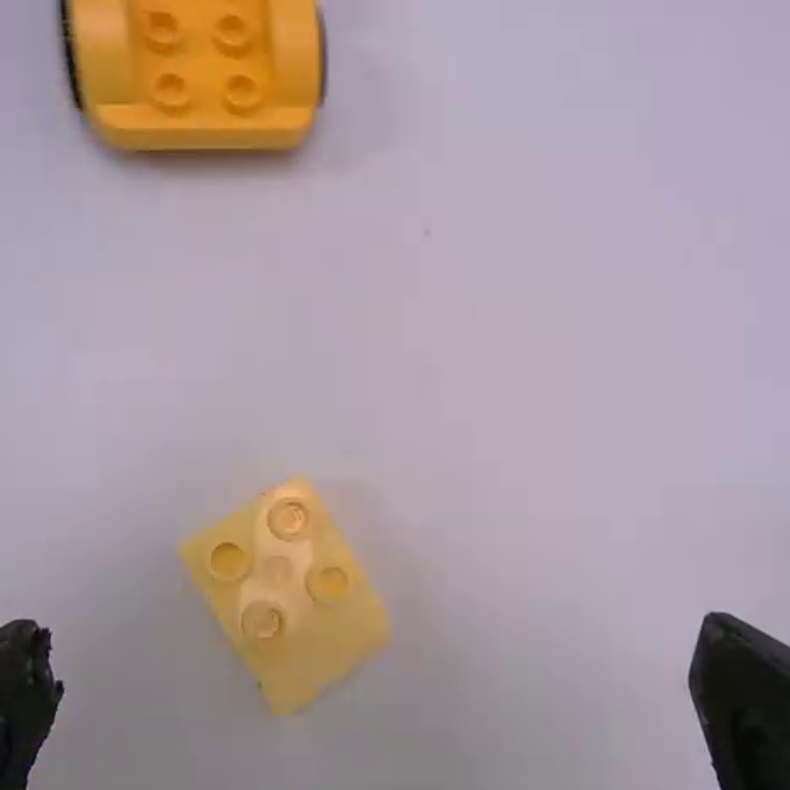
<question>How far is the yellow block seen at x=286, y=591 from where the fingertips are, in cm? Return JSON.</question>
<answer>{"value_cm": 5.1}</answer>
